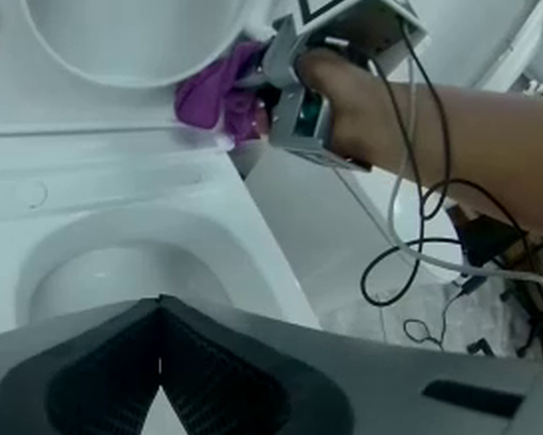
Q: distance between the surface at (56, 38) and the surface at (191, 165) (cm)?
~21.9 cm
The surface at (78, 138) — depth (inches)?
~10.6 in
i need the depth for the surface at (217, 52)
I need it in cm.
~30.1 cm
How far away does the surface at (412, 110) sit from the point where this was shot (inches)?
~8.7 in
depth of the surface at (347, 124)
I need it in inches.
~9.3 in
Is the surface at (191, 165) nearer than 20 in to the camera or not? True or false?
True
